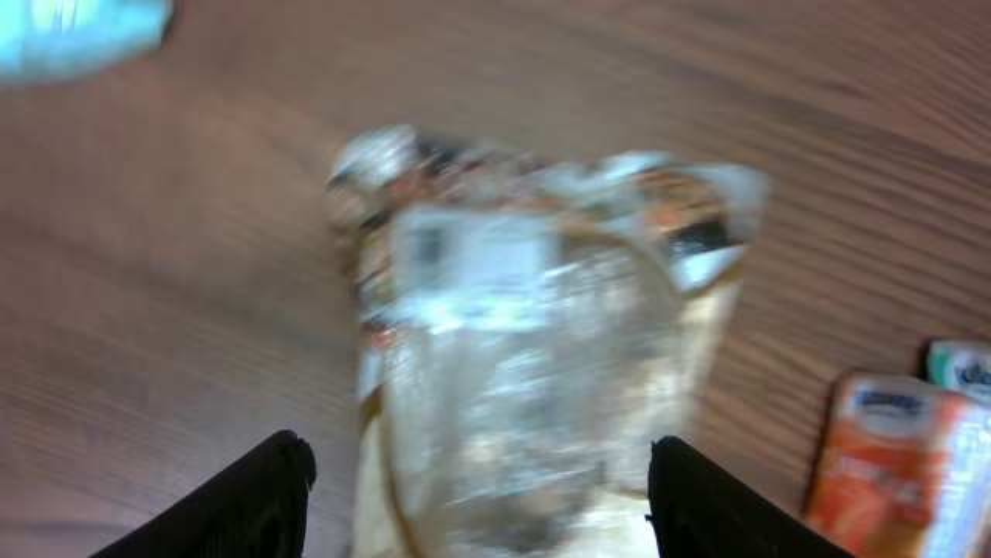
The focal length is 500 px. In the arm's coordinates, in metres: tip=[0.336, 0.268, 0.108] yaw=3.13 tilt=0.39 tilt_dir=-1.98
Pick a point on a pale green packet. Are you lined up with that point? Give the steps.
Pale green packet: pixel (957, 358)
Spot straight below the gripper: (449, 342)
Error right in the image ≈ 0.227 m
Error up in the image ≈ -0.010 m
Image right, in the arm's axes = (cos(yaw), sin(yaw)) = (cos(3.13), sin(3.13)) = (-1.000, 0.012)
Image up, in the arm's axes = (-sin(yaw), cos(yaw)) = (-0.012, -1.000)
Move = error right × image right + error up × image up = 0.227 × (-1.000, 0.012) + (-0.010) × (-0.012, -1.000) = (-0.227, 0.013) m
Goal = tip + move = (0.336, 0.268) + (-0.227, 0.013) = (0.109, 0.281) m
Length of the move = √((-0.227)² + 0.013²) = 0.227 m
Lined up (within 0.02 m)? 0.227 ≥ 0.02, so no
